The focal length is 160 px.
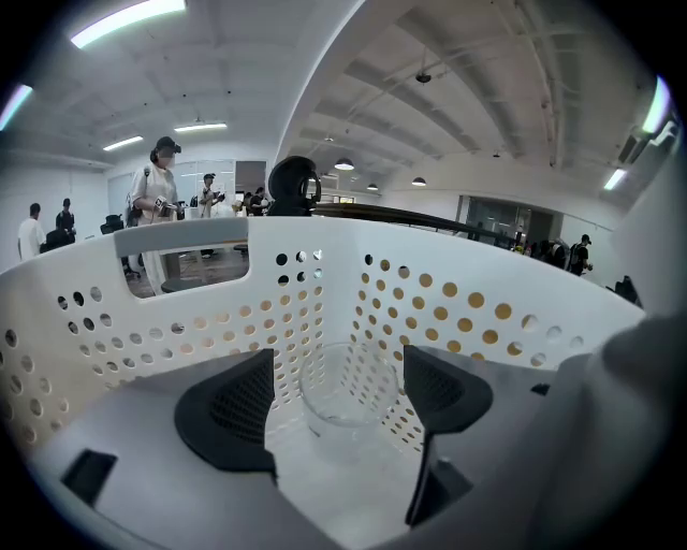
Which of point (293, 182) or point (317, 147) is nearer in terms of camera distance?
point (293, 182)

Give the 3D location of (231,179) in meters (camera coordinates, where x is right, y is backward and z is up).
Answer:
(-3.302, -3.911, 2.746)

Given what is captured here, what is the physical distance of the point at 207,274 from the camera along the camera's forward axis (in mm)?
2328

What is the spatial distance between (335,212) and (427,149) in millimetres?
6678

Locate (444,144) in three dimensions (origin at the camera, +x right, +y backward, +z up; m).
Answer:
(3.531, -4.116, 4.350)

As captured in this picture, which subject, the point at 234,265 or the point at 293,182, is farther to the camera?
the point at 234,265

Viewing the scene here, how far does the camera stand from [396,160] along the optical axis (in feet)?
19.234

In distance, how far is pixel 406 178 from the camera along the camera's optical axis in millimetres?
6250

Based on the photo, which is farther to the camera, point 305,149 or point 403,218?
point 305,149

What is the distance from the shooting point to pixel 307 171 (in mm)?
562

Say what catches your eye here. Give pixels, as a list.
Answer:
- clear cup (346,401)

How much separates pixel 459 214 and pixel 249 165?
770.0 cm

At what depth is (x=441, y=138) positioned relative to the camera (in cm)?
381.1

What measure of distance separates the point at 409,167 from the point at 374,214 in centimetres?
722.0

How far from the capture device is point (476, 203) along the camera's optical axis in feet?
16.293

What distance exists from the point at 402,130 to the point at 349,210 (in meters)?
5.561

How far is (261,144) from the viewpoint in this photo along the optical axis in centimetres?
382.4

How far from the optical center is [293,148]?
16.681 ft
